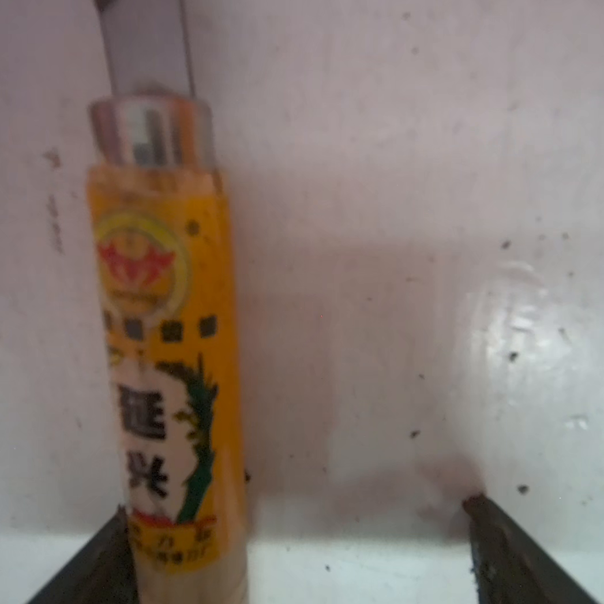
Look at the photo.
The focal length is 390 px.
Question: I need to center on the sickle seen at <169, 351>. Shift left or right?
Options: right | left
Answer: left

